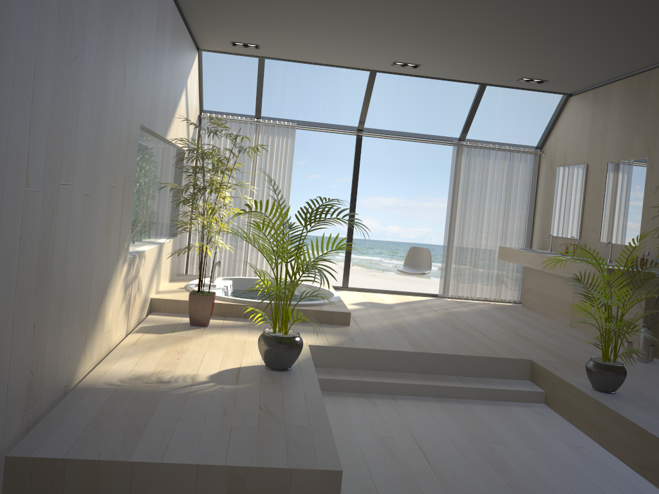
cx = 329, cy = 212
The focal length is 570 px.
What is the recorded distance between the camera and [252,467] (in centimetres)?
235

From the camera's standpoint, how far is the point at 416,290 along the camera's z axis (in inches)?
699

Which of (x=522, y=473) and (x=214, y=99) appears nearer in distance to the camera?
(x=522, y=473)

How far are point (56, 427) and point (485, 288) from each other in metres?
6.02

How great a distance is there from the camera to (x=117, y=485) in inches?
90.4

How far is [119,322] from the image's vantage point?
402 centimetres

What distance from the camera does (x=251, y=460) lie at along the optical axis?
2.41 metres

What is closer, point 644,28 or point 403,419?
point 403,419

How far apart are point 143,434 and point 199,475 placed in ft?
1.29

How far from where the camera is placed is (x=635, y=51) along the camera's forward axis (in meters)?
5.19

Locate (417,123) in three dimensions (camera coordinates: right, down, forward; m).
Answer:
(2.75, -2.79, 17.73)

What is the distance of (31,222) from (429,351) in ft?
10.6

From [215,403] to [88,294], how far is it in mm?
961

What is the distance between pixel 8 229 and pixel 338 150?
15.8 meters

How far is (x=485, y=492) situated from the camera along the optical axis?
9.43ft

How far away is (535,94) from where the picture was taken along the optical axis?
1716 centimetres

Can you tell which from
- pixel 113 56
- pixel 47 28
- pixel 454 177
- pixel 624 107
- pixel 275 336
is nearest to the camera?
pixel 47 28

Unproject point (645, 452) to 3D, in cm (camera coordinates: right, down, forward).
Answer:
(179, 136, 323)

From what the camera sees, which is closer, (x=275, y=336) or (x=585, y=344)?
(x=275, y=336)

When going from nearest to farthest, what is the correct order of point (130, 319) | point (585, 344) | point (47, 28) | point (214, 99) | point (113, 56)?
point (47, 28), point (113, 56), point (130, 319), point (585, 344), point (214, 99)

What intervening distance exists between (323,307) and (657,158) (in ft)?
11.3

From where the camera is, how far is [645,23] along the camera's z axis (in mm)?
4466

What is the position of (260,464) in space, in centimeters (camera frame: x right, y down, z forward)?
(-29, 105, 238)
